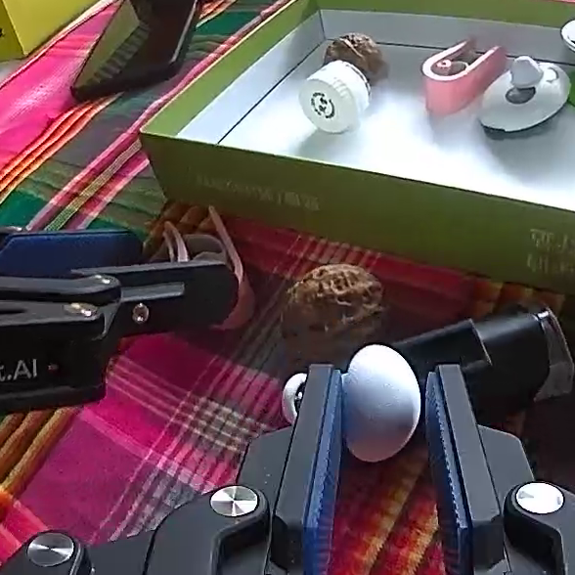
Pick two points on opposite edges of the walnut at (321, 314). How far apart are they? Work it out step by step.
Actual span ≈ 2.8 cm
Edges: (283, 317), (383, 311)
Apparent span = √((383 − 283)² + (317 − 311)²) = 100 px
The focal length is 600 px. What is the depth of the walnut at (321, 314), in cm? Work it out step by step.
Distance from the camera = focal length × actual span / apparent span = 600 × 2.8 / 100 = 16.8 cm
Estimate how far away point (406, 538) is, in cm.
13.6
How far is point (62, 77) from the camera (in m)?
0.371
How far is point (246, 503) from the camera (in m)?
0.078
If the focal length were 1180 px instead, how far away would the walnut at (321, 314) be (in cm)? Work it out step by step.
Distance from the camera = focal length × actual span / apparent span = 1180 × 2.8 / 100 = 33.0 cm
